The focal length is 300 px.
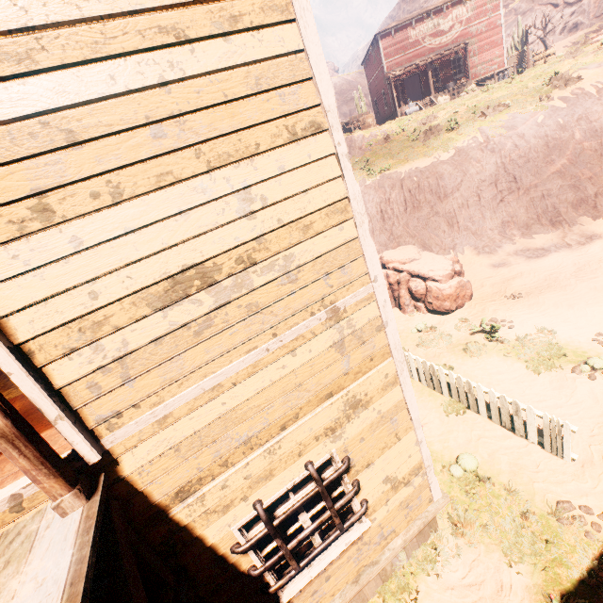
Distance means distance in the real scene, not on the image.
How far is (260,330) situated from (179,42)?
235 centimetres

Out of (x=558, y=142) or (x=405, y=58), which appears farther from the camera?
(x=405, y=58)

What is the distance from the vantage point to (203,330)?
8.90ft

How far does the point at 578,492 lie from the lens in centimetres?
524

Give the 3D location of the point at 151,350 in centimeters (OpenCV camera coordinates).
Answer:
(-128, 41, 256)

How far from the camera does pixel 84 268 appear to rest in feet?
7.32

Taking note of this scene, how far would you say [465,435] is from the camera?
682cm

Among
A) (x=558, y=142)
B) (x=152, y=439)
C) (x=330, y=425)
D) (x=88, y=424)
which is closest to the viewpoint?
(x=88, y=424)

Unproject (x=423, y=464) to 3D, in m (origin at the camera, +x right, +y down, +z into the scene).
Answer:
(1.87, 2.51, 4.62)

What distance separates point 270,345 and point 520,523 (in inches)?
219

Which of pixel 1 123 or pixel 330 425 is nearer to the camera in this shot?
pixel 1 123

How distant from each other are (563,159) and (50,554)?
19.9 m

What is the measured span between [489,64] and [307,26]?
3450 cm

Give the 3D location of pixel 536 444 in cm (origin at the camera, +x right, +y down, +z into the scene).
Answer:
(477, 289, 611)

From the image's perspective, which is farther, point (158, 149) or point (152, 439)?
point (152, 439)

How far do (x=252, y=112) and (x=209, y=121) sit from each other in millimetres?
379

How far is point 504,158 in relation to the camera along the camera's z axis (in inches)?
577

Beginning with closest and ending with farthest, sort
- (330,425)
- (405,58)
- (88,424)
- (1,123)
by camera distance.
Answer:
1. (1,123)
2. (88,424)
3. (330,425)
4. (405,58)

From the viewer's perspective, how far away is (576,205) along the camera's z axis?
1352 cm

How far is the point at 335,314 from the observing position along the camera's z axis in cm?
333

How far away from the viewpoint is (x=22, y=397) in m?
4.39

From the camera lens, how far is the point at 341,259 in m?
3.21

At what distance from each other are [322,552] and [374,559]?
3.55 feet
